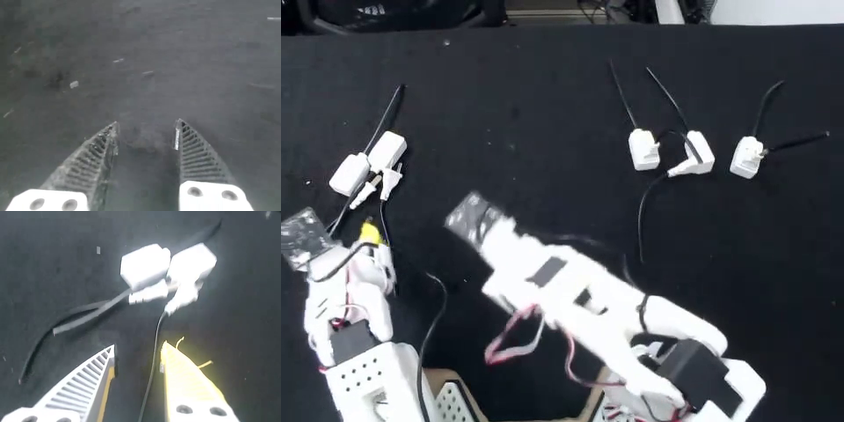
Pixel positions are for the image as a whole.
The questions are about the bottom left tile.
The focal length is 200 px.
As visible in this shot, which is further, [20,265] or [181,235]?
[181,235]

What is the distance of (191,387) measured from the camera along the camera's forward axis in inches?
3.39

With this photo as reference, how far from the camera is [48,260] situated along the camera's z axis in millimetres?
216

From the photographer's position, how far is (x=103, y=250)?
0.233 metres

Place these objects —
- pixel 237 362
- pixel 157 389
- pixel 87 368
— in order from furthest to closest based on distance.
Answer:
pixel 237 362
pixel 157 389
pixel 87 368

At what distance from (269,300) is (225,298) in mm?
57

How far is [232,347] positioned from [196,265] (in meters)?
0.091

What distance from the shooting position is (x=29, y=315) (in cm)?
18.6

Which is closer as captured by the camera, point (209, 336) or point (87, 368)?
point (87, 368)

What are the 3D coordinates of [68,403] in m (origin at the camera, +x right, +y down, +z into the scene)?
(-0.026, 0.035, 0.079)

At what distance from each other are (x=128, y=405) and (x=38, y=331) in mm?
102

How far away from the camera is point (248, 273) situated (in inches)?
9.85

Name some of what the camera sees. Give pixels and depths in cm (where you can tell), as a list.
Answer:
- thin cable (154, 356)
- loose plug (181, 297): 20.2 cm

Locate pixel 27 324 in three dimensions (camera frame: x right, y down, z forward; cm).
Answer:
(-9.8, 1.0, 18.2)

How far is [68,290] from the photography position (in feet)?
0.667

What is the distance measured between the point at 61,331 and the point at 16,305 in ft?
0.166

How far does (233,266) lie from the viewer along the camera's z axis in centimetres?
25.1

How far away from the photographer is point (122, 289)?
0.212m
